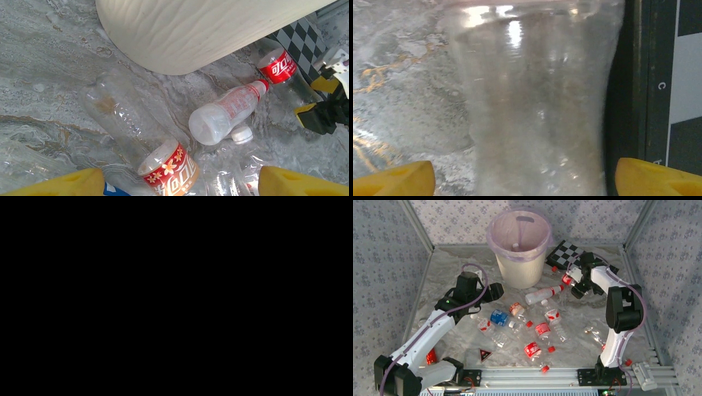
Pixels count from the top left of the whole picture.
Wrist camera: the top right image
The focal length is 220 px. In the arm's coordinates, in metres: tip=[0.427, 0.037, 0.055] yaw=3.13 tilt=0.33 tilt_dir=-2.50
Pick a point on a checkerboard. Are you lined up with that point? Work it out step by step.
Checkerboard: pixel (683, 90)
Spot straight below the gripper: (507, 132)
Error right in the image ≈ 0.071 m
Error up in the image ≈ 0.029 m
Image right, in the arm's axes = (cos(yaw), sin(yaw)) = (cos(3.13), sin(3.13)) = (-1.000, 0.012)
Image up, in the arm's axes = (-sin(yaw), cos(yaw)) = (-0.012, -1.000)
Move = error right × image right + error up × image up = 0.071 × (-1.000, 0.012) + 0.029 × (-0.012, -1.000) = (-0.071, -0.028) m
Target = tip + move = (0.427, 0.037) + (-0.071, -0.028) = (0.356, 0.009) m
Distance to move = √((-0.071)² + (-0.028)²) = 0.076 m
Lined up (within 0.02 m)? 0.076 ≥ 0.02, so no
